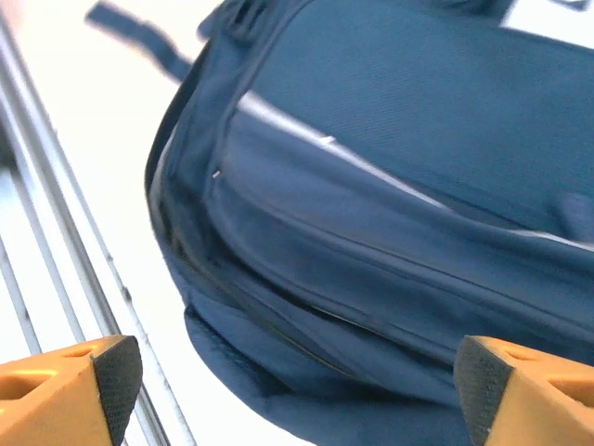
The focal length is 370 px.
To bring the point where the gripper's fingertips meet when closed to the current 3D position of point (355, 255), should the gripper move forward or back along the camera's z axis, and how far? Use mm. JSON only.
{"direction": "forward", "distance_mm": 93}

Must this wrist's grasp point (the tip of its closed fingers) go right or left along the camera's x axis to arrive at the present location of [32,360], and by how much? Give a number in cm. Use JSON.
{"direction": "left", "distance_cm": 5.6}

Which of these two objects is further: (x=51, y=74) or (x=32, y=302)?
(x=51, y=74)

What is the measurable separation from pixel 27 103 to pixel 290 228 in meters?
0.254

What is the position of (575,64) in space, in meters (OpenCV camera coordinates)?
(0.150, -0.083, 0.194)

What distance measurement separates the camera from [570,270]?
0.495 feet

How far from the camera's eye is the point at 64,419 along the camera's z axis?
0.219 feet

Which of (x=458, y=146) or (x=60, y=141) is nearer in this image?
(x=458, y=146)

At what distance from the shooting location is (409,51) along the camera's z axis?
216 mm

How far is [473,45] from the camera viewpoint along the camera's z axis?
0.694 feet

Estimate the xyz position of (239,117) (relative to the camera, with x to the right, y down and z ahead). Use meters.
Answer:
(-0.032, -0.060, 0.211)

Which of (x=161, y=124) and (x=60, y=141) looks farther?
(x=60, y=141)

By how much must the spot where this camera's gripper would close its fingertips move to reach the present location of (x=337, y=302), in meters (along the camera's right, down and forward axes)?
(0.022, 0.009, 0.098)

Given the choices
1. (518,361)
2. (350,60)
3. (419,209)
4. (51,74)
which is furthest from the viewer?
(51,74)

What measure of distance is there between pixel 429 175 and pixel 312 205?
0.205 ft

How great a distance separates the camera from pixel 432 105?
20.3 cm

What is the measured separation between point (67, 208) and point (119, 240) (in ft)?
0.165

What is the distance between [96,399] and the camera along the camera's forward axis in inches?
3.00

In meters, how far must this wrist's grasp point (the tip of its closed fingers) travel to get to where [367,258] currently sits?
0.099

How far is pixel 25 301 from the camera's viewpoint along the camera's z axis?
25.2 cm

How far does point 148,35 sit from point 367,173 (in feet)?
0.774

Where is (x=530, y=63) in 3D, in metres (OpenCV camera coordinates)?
(0.131, -0.087, 0.201)

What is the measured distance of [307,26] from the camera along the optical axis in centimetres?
21.9

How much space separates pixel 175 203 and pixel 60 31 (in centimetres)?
22.0

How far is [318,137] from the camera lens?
201mm

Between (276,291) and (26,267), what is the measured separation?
0.622ft

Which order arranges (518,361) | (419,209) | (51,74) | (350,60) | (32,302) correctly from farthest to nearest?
1. (51,74)
2. (32,302)
3. (350,60)
4. (419,209)
5. (518,361)
